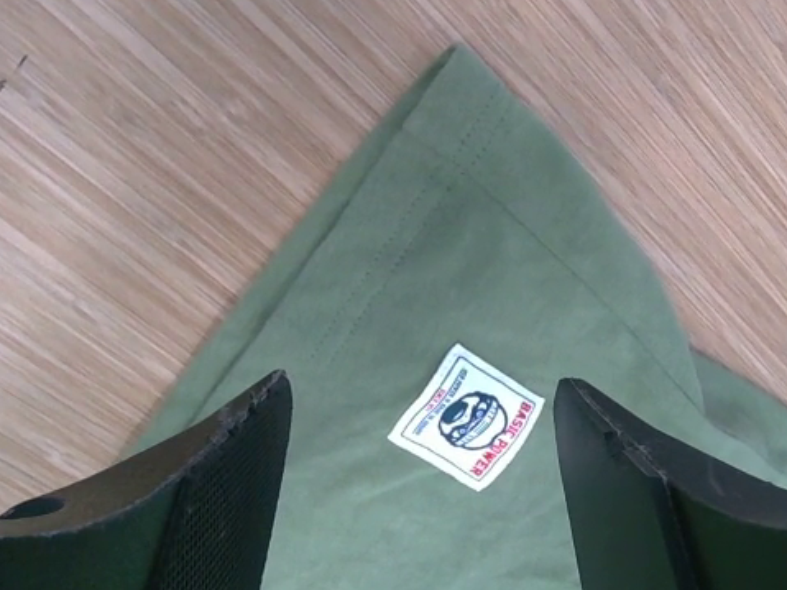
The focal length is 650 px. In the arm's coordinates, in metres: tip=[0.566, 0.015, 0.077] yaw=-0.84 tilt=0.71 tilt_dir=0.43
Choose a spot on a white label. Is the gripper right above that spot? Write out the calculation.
White label: pixel (470, 414)
Going straight down, the gripper lands at: (384, 329)
Error right in the picture ≈ 0.028 m
Error up in the picture ≈ -0.032 m
Picture right, in the arm's axes = (cos(yaw), sin(yaw)) = (cos(-0.84), sin(-0.84)) = (0.667, -0.745)
Picture up, in the arm's axes = (-sin(yaw), cos(yaw)) = (0.745, 0.667)
Move = error right * picture right + error up * picture up = 0.028 * (0.667, -0.745) + (-0.032) * (0.745, 0.667) = (-0.005, -0.042) m
Target = tip + move = (0.566, 0.015) + (-0.005, -0.042) = (0.561, -0.027) m
Length of the move = sqrt((-0.005)^2 + (-0.042)^2) = 0.042 m
Lined up (within 0.02 m)? 0.042 >= 0.02, so no
